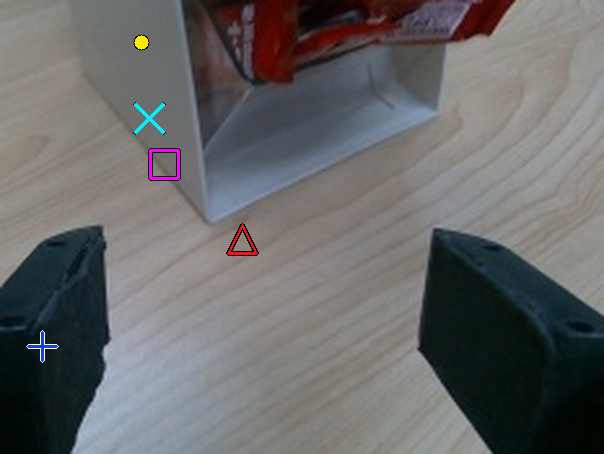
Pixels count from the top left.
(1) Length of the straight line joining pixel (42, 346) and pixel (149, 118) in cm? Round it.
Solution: 18
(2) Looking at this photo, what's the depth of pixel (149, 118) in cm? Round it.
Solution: 24
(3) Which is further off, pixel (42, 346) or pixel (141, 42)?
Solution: pixel (141, 42)
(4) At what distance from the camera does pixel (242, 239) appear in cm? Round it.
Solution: 23
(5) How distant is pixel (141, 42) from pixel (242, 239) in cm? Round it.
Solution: 9
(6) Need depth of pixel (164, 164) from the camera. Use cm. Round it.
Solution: 24
